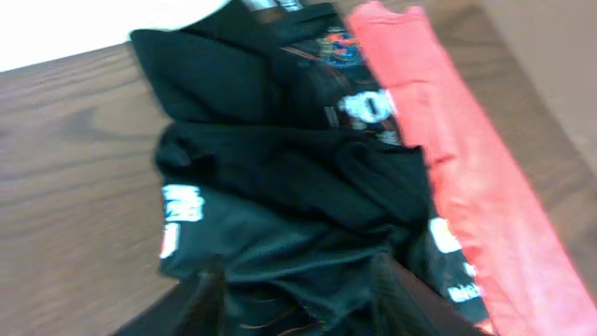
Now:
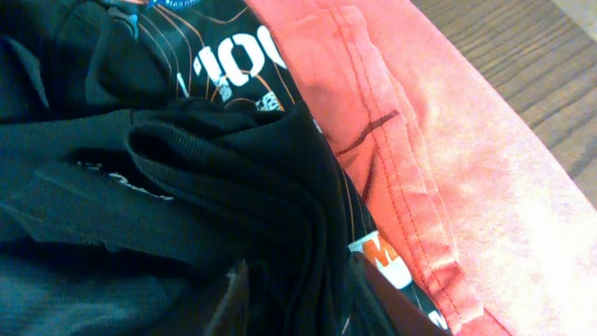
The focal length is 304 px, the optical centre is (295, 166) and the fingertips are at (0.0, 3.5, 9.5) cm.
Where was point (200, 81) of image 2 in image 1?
[342, 115]
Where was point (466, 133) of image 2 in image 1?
[489, 174]
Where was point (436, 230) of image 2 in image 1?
[468, 225]
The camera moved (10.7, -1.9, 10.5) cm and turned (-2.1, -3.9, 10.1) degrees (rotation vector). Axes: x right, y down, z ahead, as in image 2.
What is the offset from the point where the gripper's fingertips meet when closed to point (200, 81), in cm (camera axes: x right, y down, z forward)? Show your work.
Match in image 1: (342, 115)
Lens distortion: small
Without the rotation = (342, 115) rotated by (2.1, 3.9, -10.1) degrees = (353, 93)
Shift in x = 353 - 200 = 153 px
Pixels from centre = 353 - 295 = 58 px
Depth = (focal length × move right - pixels from centre × move ahead) / shift = (304 × 10.7 - 58 × 10.5) / 153 = (3252.8 - 609) / 153 = 2643.8 / 153 = 17.3 cm
Right of the camera = (x - centre x) × depth / focal length = (200 - 295) × 17.3 / 304 = -5.4 cm
Down from the camera = (y - centre y) × depth / focal length = (81 - 166) × 17.3 / 304 = -4.8 cm
Offset = (right, down, depth) - fingertips = (-5.4, -4.8, 17.3) - (0.0, 3.5, 9.5) = (-5.4, -8.3, 7.8) cm
Would the fingertips close on that exact spot? no
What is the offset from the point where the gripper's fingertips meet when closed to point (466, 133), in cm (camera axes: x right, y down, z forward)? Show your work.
Match in image 1: (489, 174)
Lens distortion: small
Without the rotation = (489, 174) rotated by (2.1, 3.9, -10.1) degrees = (517, 125)
Shift in x = 517 - 466 = 51 px
Pixels from centre = 517 - 295 = 222 px
Depth = (focal length × move right - pixels from centre × move ahead) / shift = (304 × 10.7 - 222 × 10.5) / 51 = (3252.8 - 2331) / 51 = 921.8 / 51 = 18.1 cm
Right of the camera = (x - centre x) × depth / focal length = (466 - 295) × 18.1 / 304 = 10.2 cm
Down from the camera = (y - centre y) × depth / focal length = (133 - 166) × 18.1 / 304 = -2.0 cm
Offset = (right, down, depth) - fingertips = (10.2, -2.0, 18.1) - (0.0, 3.5, 9.5) = (10.2, -5.5, 8.6) cm
Would the fingertips close on that exact spot? no
